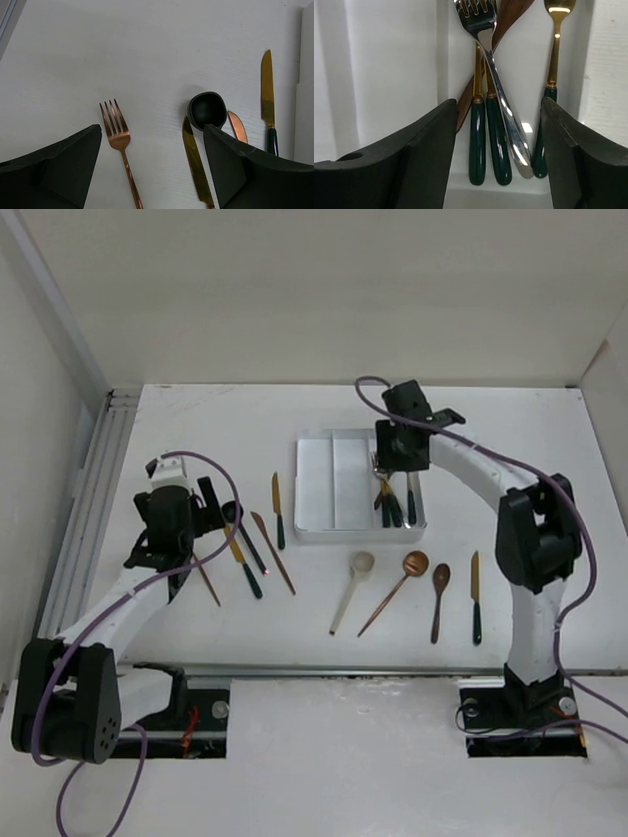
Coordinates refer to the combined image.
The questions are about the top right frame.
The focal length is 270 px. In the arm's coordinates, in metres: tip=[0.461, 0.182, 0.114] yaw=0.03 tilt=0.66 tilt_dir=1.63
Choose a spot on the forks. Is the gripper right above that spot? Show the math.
Forks: at (491, 62)
Going straight down, the gripper lands at: (504, 74)
Offset right in the picture ≈ -0.009 m
Offset up in the picture ≈ 0.011 m
Picture right, in the arm's axes = (cos(yaw), sin(yaw)) = (cos(0.03), sin(0.03)) = (1.000, 0.030)
Picture up, in the arm's axes = (-sin(yaw), cos(yaw)) = (-0.030, 1.000)
Move = offset right · picture right + offset up · picture up = -0.009 · (1.000, 0.030) + 0.011 · (-0.030, 1.000) = (-0.009, 0.011) m
Goal = tip + move = (0.461, 0.182) + (-0.009, 0.011) = (0.452, 0.193) m
Length of the move = √((-0.009)² + 0.011²) = 0.014 m
Lined up (within 0.02 m)? 0.014 < 0.02, so yes
